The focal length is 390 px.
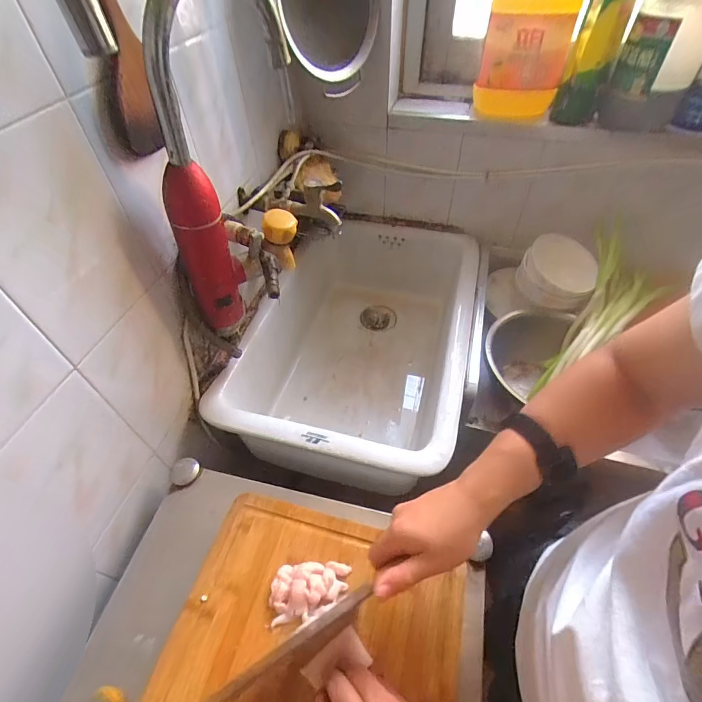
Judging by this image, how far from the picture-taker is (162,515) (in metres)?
0.513

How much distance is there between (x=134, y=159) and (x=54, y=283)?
153 millimetres

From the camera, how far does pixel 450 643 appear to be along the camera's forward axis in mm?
414

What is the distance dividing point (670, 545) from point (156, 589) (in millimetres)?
511

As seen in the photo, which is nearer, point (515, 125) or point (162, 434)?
point (162, 434)

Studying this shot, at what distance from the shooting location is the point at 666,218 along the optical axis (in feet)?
2.474

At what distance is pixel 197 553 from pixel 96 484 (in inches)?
5.85

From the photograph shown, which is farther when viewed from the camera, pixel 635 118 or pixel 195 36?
pixel 635 118

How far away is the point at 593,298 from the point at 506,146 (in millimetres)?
334

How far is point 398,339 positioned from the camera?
92.5cm

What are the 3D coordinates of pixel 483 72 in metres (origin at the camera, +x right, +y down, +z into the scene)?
(0.231, -0.488, 0.684)

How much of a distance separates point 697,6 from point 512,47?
0.252m

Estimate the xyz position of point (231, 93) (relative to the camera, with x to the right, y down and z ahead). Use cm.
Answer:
(-16.4, -35.3, 53.6)

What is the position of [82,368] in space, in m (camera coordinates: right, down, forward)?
(-0.285, 0.018, 0.415)

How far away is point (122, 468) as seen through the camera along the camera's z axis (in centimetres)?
50.5

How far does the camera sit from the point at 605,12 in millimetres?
639

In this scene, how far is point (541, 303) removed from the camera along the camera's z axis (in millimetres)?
761

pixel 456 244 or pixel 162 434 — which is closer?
pixel 162 434

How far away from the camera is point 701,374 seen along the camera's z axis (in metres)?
0.326

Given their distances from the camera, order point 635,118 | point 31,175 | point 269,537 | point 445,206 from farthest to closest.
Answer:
point 445,206 > point 635,118 > point 269,537 > point 31,175

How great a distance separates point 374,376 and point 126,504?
1.652 ft

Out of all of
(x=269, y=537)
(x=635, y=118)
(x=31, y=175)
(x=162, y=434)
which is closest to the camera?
(x=31, y=175)

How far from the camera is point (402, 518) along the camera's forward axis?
0.372 meters
